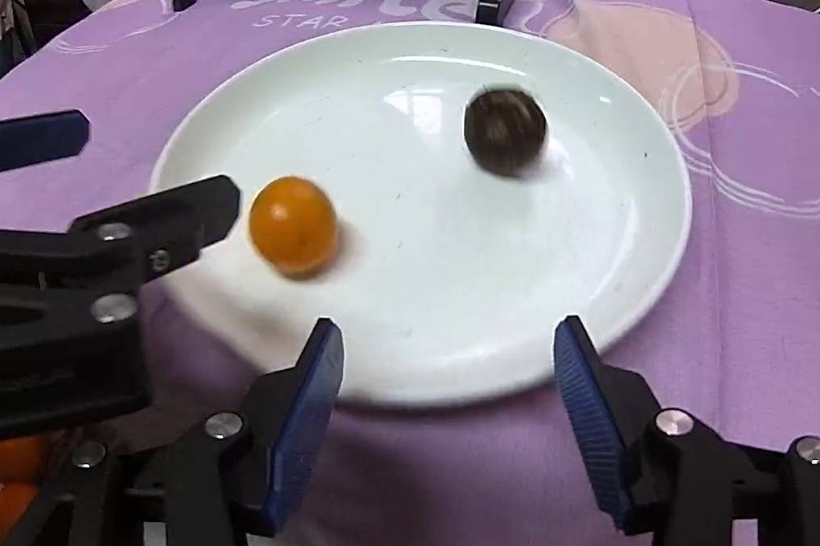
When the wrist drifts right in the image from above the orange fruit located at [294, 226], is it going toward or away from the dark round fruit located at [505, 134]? toward
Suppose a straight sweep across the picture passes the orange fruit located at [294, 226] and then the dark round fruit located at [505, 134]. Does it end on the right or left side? right
